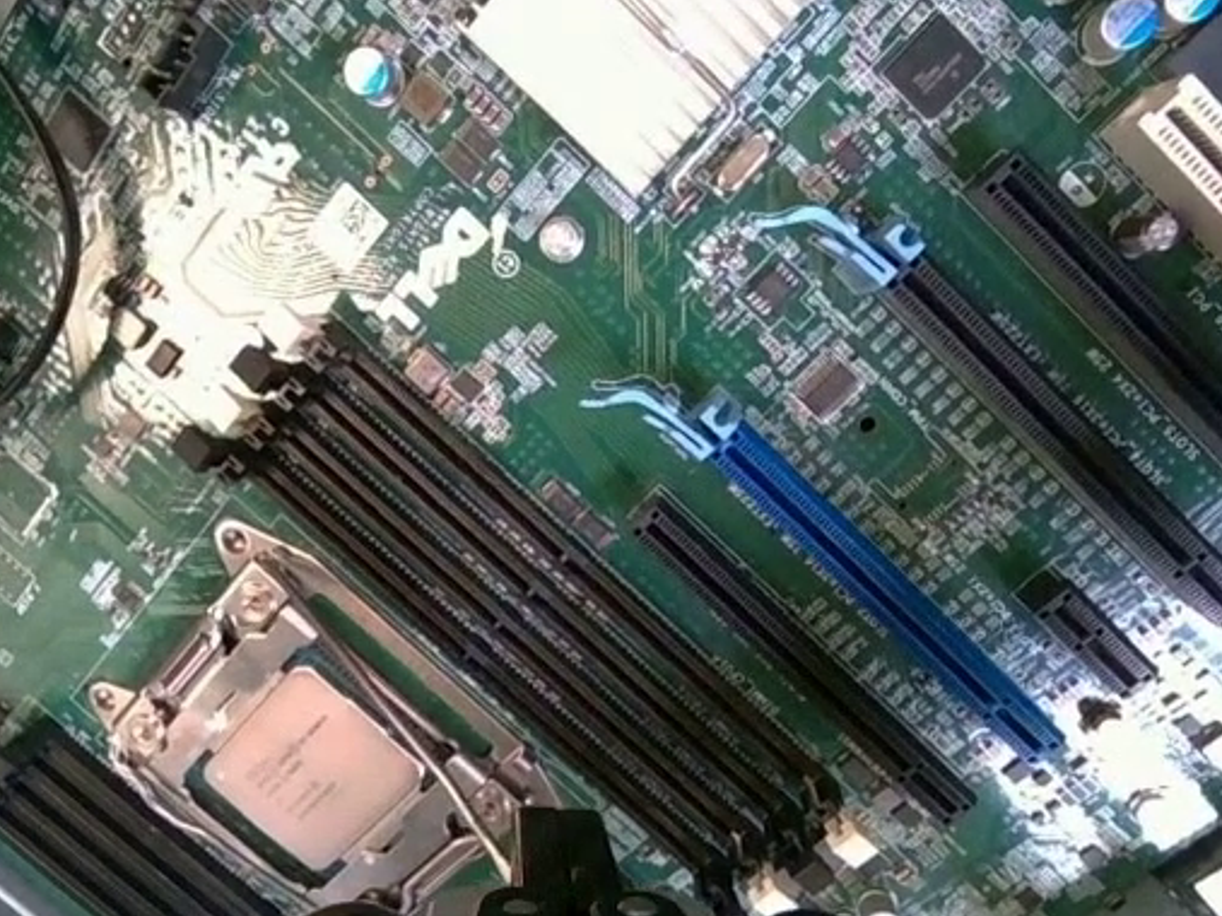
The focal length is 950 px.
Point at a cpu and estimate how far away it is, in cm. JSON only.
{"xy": [304, 772], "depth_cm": 21.5}
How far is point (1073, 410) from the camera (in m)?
0.160
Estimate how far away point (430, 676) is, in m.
0.208
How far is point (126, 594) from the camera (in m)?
0.217
